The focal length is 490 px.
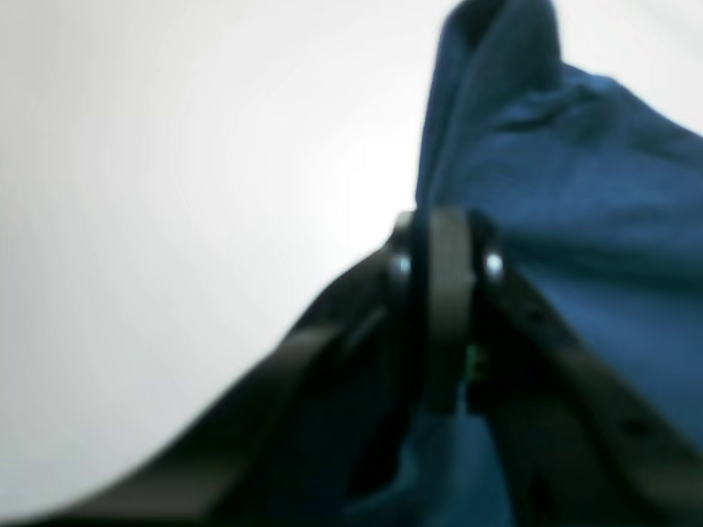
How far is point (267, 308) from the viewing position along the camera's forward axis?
0.19m

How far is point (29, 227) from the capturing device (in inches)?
8.15

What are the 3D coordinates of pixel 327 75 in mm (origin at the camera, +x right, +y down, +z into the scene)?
(-10, -86, 226)

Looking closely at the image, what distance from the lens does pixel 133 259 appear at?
0.652 ft

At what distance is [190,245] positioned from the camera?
19.9 centimetres

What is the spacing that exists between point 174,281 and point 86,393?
4.7 centimetres

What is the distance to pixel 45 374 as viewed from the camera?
18.5cm

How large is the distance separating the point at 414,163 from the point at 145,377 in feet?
0.43

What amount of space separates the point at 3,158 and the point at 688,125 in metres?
0.29

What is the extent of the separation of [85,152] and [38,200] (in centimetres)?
2.6

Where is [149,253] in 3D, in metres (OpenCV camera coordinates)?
(-0.075, -0.004, 0.199)

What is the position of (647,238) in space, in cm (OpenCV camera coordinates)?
(11.9, -1.0, 17.8)

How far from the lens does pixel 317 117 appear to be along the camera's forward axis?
8.58 inches

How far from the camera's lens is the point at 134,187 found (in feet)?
0.69

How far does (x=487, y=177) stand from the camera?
0.20 m

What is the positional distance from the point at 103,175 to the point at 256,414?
0.593 feet

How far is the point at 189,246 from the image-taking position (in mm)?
200

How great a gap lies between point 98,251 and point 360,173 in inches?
4.10
